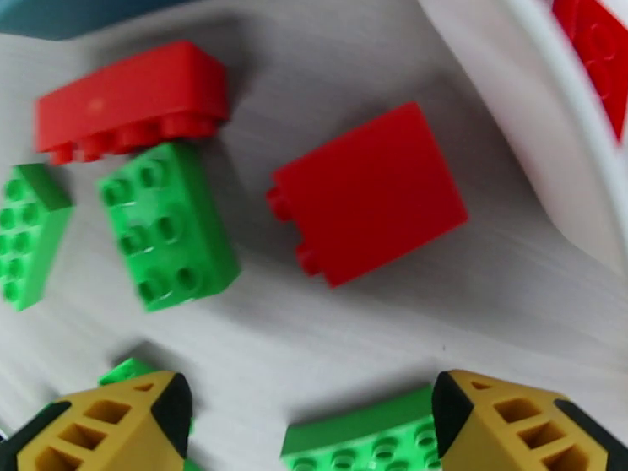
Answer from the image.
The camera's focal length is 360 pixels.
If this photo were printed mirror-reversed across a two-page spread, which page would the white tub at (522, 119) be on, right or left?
left
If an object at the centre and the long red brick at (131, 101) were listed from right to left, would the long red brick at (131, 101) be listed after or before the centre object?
after
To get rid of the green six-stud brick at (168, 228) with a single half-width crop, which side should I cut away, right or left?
left
